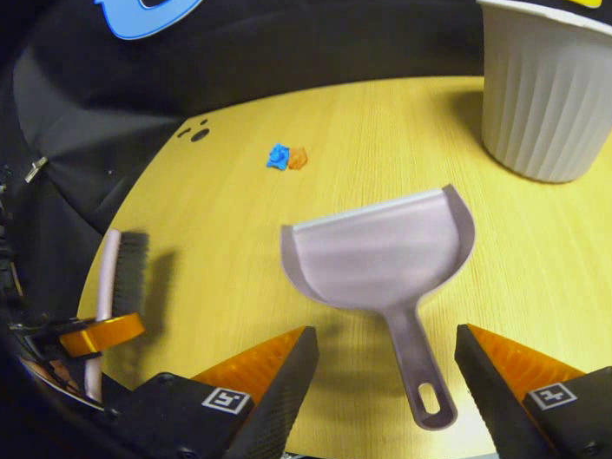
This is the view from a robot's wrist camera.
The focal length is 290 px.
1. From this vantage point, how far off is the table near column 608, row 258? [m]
Roughly 0.163 m.
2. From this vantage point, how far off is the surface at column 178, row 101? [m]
Roughly 0.627 m.
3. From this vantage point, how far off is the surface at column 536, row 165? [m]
Roughly 0.232 m.
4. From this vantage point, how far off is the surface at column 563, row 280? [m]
Roughly 0.182 m.
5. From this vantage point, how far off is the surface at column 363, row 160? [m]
Roughly 0.384 m.
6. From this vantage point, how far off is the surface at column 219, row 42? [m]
Roughly 0.450 m.
